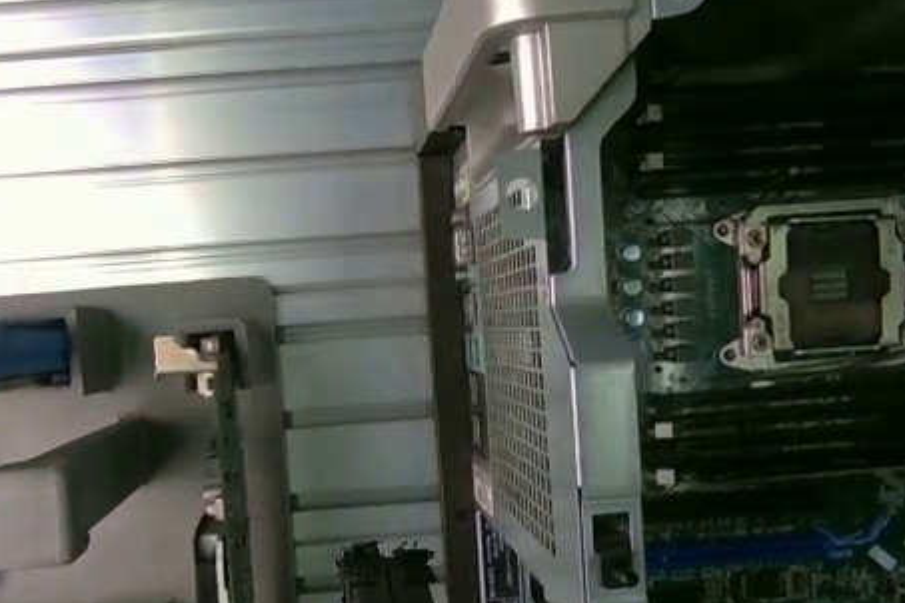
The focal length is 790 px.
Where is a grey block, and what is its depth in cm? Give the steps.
Position in the image: (38, 506)
Edge pixels: (49, 452), (85, 549)
Size in pixels = √((85 − 49)² + (549 − 452)²) = 103 px
Physical size ≈ 3.1 cm
Distance = focal length × physical size ÷ size in pixels = 790 × 3.1 ÷ 103 = 23.8 cm
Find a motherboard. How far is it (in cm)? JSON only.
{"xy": [794, 226], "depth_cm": 34.7}
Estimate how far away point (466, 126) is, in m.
0.309
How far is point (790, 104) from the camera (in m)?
0.345
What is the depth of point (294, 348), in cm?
36.7
